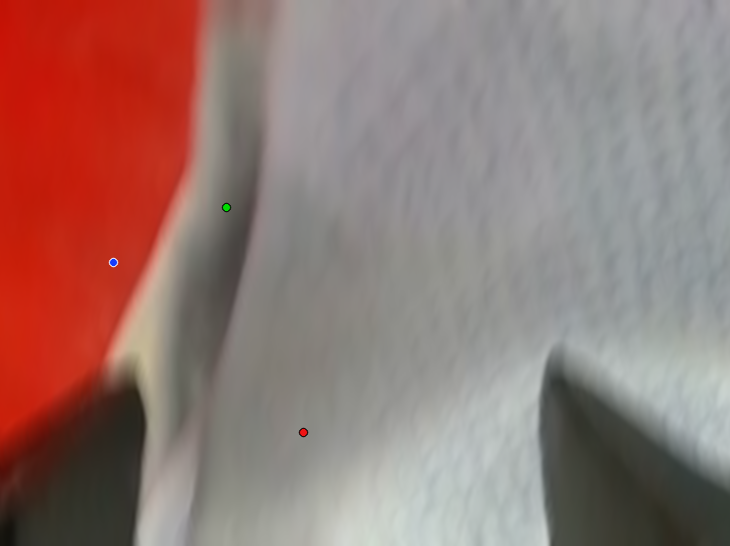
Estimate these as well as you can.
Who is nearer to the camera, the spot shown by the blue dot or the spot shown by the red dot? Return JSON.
{"value": "spot shown by the red dot"}
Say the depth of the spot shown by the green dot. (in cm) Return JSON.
{"value_cm": 16.3}
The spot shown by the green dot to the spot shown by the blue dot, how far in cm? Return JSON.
{"value_cm": 6.6}
